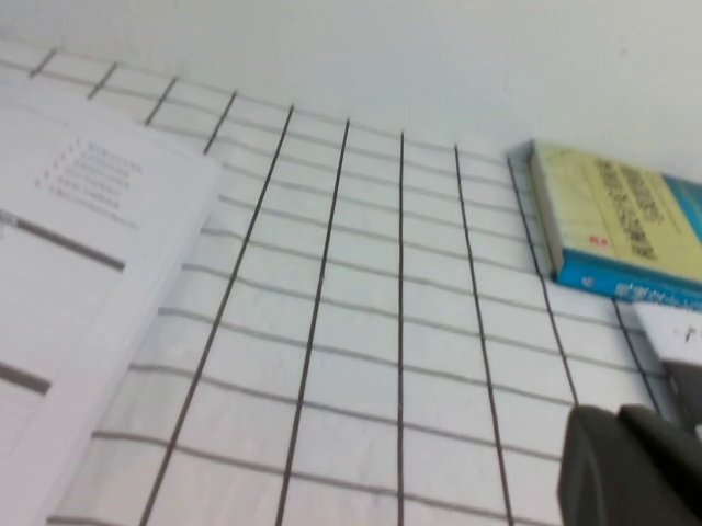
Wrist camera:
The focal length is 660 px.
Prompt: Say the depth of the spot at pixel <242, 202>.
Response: About 42.3 cm from the camera.

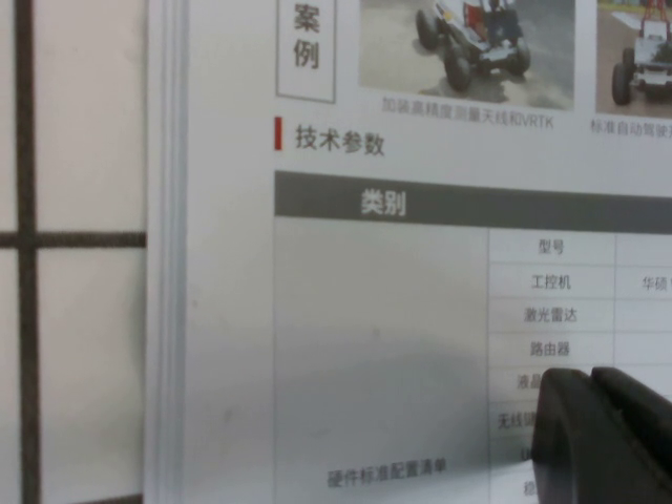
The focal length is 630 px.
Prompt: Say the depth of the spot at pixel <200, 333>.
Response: About 11.6 cm from the camera.

